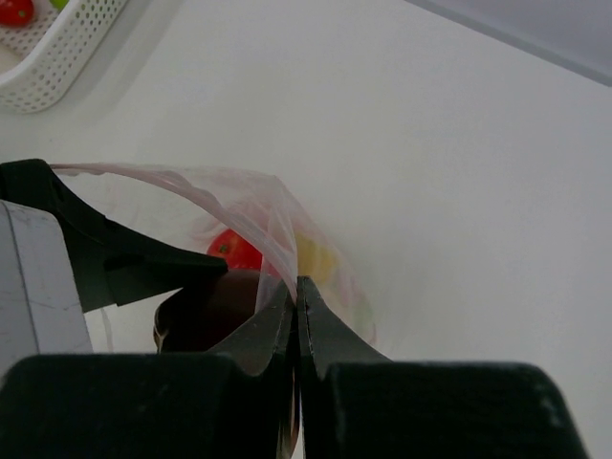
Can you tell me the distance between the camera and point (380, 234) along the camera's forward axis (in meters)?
0.429

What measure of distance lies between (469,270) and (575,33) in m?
0.358

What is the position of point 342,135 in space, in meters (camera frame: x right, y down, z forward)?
(0.045, -0.119, 0.460)

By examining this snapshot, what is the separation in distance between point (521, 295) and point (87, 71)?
0.588 m

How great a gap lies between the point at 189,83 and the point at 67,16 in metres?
0.137

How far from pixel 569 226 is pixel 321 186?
0.300 m

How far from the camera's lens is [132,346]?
39.2cm

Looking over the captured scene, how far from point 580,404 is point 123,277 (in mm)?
463

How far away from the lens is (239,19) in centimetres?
49.9

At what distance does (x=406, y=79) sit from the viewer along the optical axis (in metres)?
0.486

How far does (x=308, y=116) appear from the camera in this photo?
0.465 meters

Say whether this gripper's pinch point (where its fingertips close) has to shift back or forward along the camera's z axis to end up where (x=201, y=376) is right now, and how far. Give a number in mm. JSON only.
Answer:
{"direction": "back", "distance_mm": 116}

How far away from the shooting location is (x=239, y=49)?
0.486 meters

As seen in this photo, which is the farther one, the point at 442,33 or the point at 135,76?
the point at 442,33

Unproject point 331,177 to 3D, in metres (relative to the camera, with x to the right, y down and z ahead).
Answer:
(0.030, -0.065, 0.444)

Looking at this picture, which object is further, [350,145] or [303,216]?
[350,145]

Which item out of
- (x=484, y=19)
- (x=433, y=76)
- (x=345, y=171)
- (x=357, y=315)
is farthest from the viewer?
(x=484, y=19)

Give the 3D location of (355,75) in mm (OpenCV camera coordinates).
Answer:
(64, -204, 484)

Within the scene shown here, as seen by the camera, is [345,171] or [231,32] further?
[231,32]

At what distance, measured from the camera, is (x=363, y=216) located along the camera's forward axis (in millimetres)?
434

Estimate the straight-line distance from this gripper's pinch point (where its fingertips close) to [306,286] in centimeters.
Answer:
1.9

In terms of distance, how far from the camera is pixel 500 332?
1.335 feet

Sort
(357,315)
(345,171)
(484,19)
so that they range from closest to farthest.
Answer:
(357,315), (345,171), (484,19)

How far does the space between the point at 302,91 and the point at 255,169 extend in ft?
0.404

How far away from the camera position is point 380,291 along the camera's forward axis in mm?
413

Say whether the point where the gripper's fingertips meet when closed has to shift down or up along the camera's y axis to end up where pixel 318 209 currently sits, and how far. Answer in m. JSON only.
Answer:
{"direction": "up", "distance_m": 0.046}

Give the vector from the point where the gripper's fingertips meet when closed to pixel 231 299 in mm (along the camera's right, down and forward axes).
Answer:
(-34, 14, 42)
